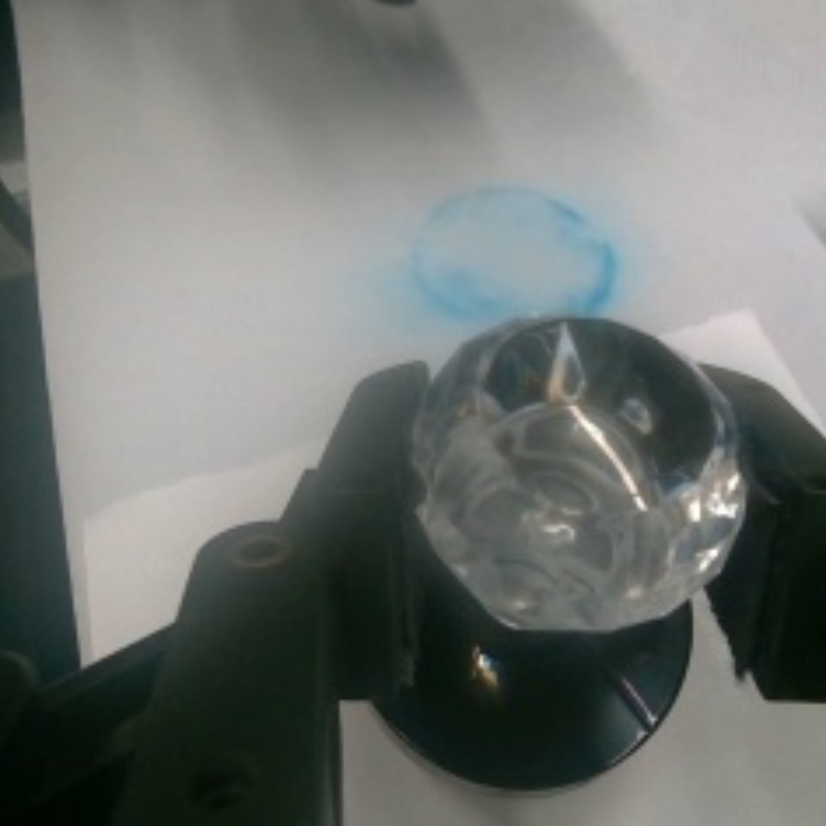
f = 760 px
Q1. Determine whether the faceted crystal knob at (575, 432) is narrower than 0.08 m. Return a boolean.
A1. true

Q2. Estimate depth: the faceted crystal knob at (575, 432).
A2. 8.6 cm

